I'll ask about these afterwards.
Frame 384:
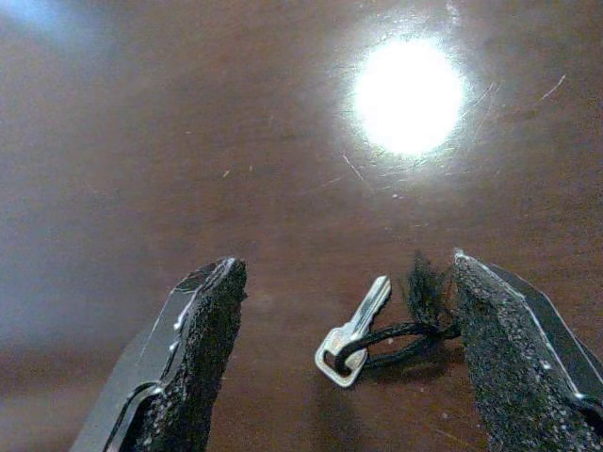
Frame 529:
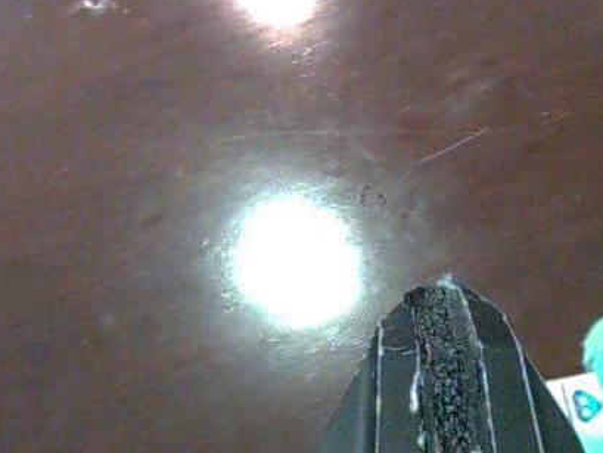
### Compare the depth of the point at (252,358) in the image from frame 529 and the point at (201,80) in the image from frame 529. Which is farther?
the point at (201,80) in the image from frame 529

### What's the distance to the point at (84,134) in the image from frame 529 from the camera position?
30.7 centimetres

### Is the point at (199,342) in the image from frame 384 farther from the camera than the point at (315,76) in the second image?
nope

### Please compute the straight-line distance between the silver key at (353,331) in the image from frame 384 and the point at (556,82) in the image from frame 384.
11.4 centimetres

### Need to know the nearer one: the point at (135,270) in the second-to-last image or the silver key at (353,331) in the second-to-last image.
the silver key at (353,331) in the second-to-last image

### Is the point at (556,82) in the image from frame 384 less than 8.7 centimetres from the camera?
nope

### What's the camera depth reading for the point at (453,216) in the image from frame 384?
13.8 centimetres

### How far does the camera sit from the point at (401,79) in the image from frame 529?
26.2 centimetres

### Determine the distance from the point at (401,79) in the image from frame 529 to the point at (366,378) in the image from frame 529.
20.1 centimetres

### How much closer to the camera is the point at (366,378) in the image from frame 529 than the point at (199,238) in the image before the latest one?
10.1 centimetres

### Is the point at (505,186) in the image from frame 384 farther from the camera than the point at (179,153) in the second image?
nope

